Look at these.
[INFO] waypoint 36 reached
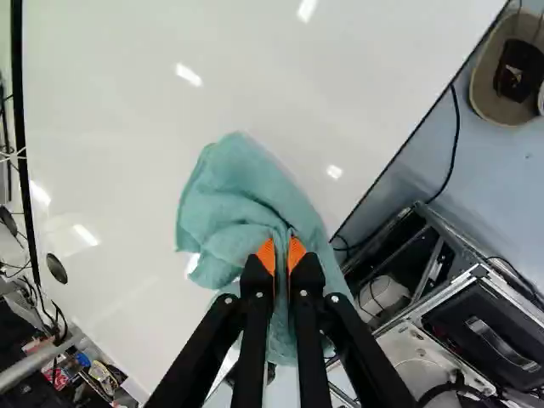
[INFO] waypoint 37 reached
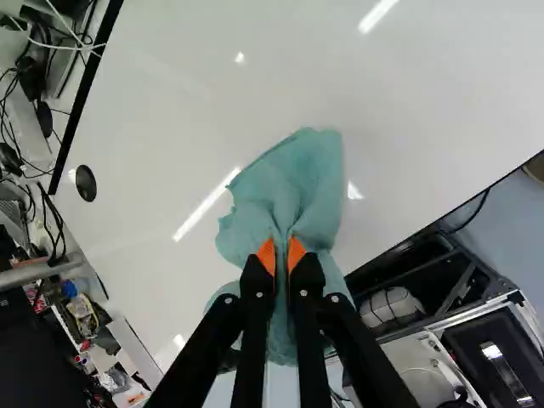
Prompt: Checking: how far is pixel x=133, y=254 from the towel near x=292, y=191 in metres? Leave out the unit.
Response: 0.440

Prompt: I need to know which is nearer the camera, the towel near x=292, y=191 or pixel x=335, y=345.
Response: pixel x=335, y=345

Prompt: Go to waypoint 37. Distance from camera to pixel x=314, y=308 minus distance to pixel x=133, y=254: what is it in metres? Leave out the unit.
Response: -0.334

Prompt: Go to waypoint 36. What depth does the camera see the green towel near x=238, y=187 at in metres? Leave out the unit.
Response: 0.193

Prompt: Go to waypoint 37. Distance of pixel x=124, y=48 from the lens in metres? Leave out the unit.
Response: 0.352

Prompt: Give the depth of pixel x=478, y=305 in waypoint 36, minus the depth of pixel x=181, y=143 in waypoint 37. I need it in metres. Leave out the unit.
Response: 0.073

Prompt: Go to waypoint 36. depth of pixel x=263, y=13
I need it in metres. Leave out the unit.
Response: 0.180

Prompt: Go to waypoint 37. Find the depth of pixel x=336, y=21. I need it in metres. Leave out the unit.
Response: 0.225

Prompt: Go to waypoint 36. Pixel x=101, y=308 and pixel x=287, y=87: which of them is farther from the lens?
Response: pixel x=101, y=308

